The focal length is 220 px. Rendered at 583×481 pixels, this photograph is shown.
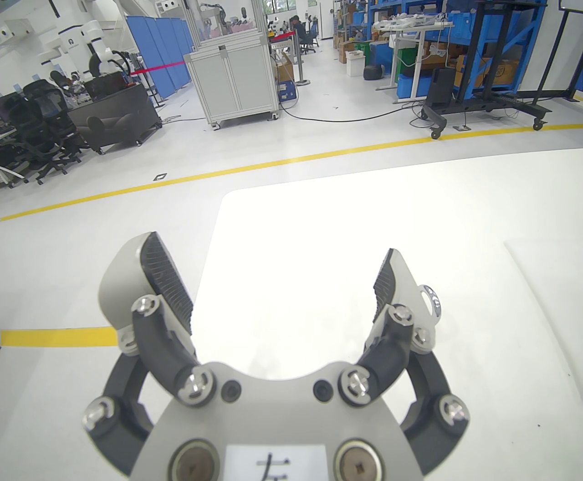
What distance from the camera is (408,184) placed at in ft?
1.349

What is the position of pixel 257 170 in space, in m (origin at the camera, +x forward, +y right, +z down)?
(1.923, -0.239, -0.632)

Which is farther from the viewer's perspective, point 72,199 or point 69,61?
point 69,61

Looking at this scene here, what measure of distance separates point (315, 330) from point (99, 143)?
13.262 ft

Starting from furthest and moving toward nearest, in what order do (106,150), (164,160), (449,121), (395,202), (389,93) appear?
(106,150), (389,93), (164,160), (449,121), (395,202)

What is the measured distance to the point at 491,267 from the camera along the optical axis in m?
0.272

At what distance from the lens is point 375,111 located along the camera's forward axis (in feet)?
7.976

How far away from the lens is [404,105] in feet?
7.977

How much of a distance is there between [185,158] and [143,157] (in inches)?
28.45

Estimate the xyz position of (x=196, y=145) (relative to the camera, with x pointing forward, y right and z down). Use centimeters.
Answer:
(261.5, -108.1, -118.2)

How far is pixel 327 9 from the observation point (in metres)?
5.461

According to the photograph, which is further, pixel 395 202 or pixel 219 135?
pixel 219 135

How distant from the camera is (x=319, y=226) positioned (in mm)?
374

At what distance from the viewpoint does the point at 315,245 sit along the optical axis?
347 millimetres

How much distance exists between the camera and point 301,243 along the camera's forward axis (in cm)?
35.4

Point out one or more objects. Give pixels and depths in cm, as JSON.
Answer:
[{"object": "worktop", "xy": [319, 218], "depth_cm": 38.7}]

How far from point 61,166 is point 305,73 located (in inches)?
182.91

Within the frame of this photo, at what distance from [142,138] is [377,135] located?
3.321 meters
